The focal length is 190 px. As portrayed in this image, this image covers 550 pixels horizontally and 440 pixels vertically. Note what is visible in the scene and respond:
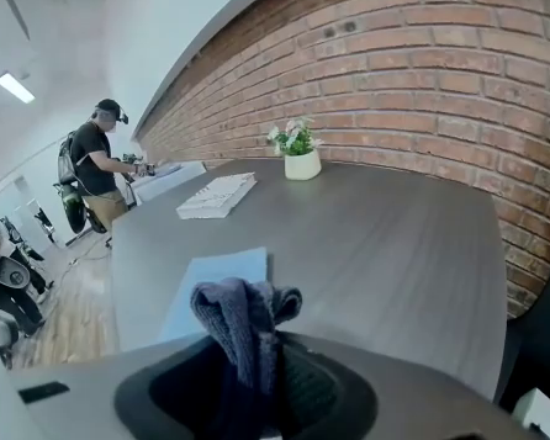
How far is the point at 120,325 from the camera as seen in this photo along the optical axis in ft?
0.715

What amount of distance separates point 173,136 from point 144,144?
6.103ft

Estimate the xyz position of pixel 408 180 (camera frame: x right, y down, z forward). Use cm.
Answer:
(37.3, -11.5, 47.2)

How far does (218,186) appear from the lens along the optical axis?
60.3cm

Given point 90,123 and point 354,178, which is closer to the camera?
point 354,178

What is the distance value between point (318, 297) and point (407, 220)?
249 millimetres

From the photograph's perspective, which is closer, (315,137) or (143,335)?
(143,335)

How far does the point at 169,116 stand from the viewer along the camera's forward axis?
5.043 ft

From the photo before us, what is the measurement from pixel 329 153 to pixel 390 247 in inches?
20.09

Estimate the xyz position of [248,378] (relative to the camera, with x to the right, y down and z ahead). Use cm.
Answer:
(-1.1, 8.2, 7.5)

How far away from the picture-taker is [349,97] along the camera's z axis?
54.4cm

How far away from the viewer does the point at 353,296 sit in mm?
223

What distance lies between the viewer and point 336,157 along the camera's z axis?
2.263 feet

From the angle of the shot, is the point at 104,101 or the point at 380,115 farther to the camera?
the point at 104,101

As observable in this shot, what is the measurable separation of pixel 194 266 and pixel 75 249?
4.130m

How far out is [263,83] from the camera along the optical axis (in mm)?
727

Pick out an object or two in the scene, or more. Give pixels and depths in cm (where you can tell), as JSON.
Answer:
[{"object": "dark blue cloth", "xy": [241, 314]}, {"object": "person", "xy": [99, 162], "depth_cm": 98.6}]

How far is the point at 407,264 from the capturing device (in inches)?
9.77
